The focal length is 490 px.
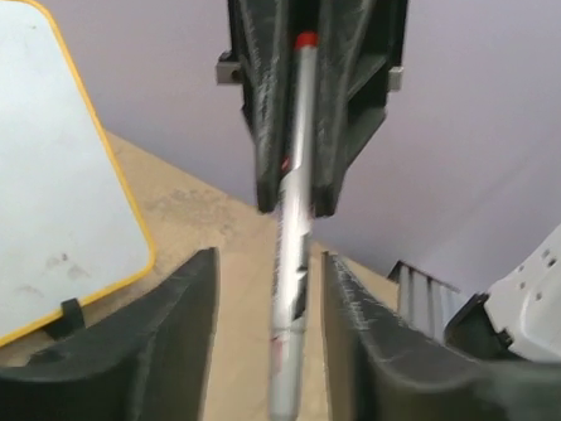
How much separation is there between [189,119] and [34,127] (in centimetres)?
30.9

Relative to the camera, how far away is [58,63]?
45.0 centimetres

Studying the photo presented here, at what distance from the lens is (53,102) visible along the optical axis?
43.3cm

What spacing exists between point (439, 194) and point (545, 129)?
15.5cm

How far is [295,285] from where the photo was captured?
0.437 ft

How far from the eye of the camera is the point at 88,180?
0.435 m

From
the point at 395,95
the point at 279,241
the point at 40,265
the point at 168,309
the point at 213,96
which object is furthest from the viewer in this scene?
the point at 213,96

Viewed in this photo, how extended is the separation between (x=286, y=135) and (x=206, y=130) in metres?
0.572

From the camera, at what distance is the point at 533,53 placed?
1.839ft

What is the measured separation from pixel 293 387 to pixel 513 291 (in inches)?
12.46

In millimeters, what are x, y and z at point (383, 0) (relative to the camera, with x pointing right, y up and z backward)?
(37, 76, -172)

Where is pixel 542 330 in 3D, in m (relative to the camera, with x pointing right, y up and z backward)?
(0.197, -0.090, -0.365)

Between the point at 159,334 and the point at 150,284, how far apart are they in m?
0.421

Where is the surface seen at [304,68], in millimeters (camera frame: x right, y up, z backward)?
(8, 45, -153)

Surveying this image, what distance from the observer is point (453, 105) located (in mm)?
611

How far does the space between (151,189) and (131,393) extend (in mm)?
571

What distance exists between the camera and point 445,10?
1.857 ft

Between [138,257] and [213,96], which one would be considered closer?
[138,257]

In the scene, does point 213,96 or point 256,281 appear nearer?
point 256,281

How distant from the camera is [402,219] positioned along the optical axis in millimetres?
693

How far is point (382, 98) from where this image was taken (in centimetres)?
19.4

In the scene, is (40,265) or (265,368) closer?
(40,265)

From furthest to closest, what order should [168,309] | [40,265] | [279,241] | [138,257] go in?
[138,257]
[40,265]
[279,241]
[168,309]
